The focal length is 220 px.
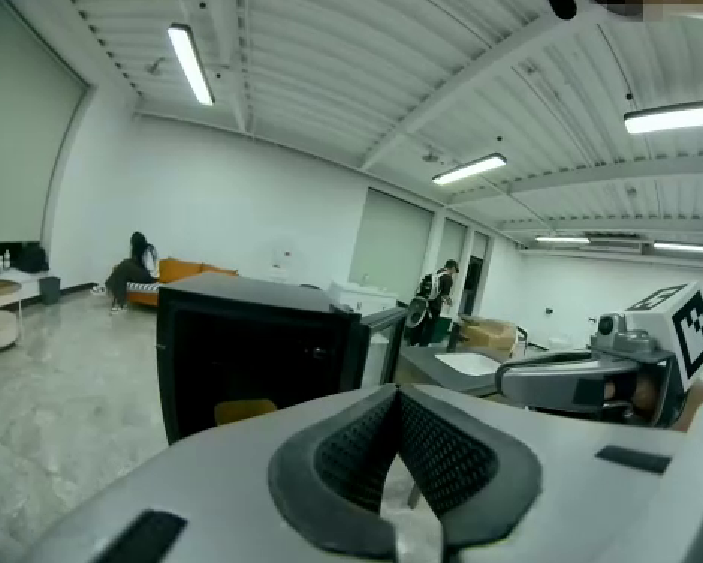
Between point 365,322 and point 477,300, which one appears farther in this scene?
point 477,300

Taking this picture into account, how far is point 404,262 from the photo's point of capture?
4.46m

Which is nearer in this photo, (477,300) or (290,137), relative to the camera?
(290,137)

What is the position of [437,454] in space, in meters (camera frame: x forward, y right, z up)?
(0.068, 0.029, -0.065)

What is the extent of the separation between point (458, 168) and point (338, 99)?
1780 mm

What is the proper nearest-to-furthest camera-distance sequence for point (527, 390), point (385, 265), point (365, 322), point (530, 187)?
point (527, 390)
point (365, 322)
point (530, 187)
point (385, 265)

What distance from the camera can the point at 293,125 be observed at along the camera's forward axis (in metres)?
3.12

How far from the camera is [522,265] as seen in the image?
4804 millimetres

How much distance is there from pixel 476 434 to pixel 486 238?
5.86 m

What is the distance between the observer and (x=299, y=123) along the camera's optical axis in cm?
304.5

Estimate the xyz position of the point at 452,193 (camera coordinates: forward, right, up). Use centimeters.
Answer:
(409.5, 201.4, 180.7)

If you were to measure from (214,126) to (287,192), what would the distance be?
1.62m

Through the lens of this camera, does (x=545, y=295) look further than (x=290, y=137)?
Yes

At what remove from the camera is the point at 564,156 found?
5.747 feet

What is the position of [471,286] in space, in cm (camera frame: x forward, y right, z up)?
(483.4, 282.8, -13.9)

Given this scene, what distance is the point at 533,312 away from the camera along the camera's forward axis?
4.54 meters

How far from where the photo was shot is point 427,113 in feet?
6.29

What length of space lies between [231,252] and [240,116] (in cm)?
204.6

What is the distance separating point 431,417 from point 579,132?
9.664ft

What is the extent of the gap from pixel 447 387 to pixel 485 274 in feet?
15.72

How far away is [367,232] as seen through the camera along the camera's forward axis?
13.568 feet

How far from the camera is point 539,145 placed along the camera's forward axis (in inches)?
71.93

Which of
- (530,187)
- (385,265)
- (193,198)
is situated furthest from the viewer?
(385,265)
